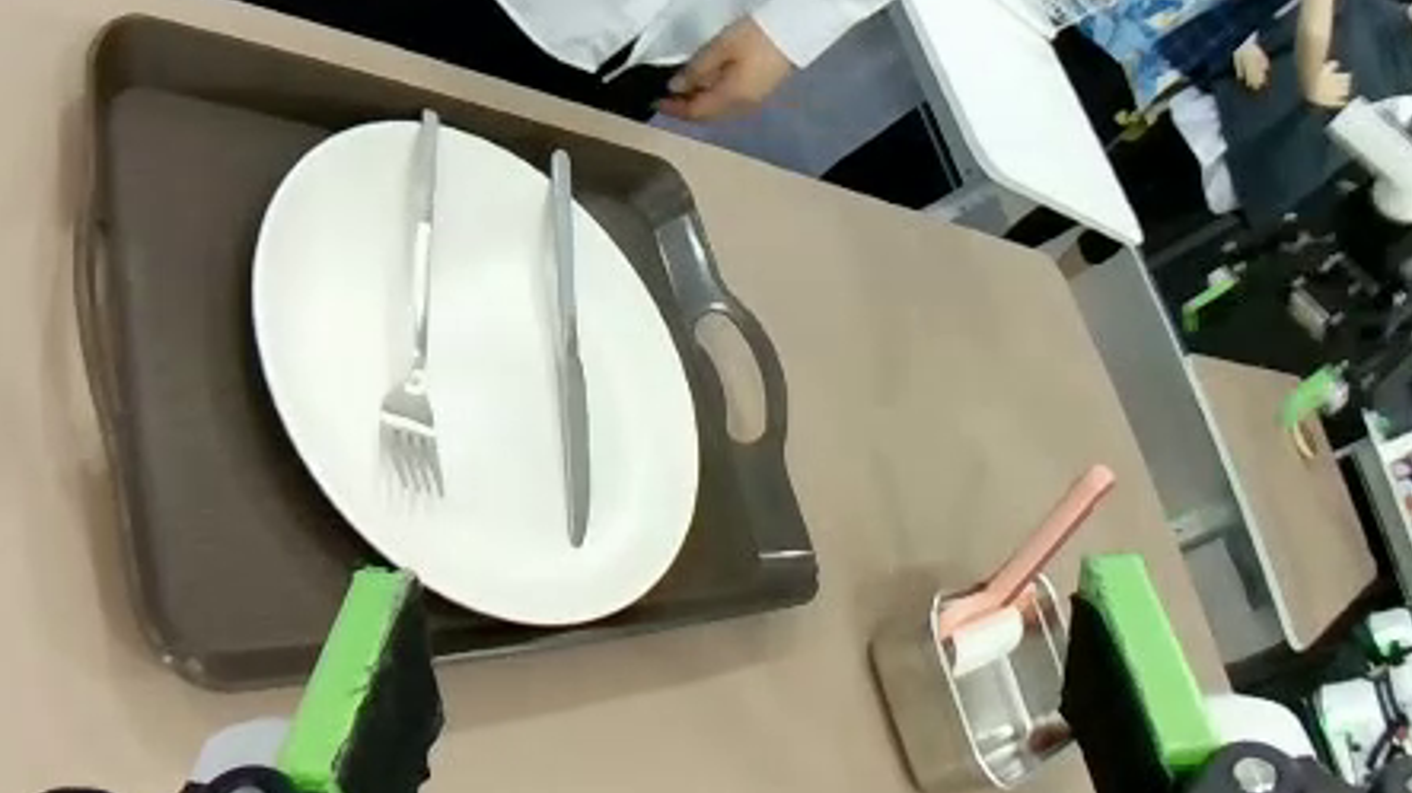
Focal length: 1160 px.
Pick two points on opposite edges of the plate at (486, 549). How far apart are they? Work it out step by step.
Real span: about 25.4 cm
Edges: (314, 150), (636, 601)
Span in pixels = sqrt((636 - 314)^2 + (601 - 150)^2) = 554 px
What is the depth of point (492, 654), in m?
0.460
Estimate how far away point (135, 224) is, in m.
0.431
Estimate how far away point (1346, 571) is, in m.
2.321
